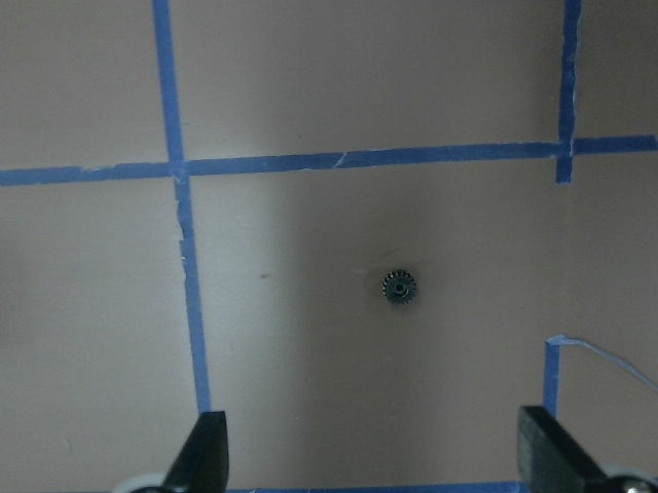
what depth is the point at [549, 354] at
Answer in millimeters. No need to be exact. about 322mm
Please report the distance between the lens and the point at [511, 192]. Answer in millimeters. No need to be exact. about 301mm
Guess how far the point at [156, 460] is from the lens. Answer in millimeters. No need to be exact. about 349mm
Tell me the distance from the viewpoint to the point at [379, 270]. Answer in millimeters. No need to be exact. about 314mm
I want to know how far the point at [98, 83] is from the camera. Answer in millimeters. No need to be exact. about 295mm
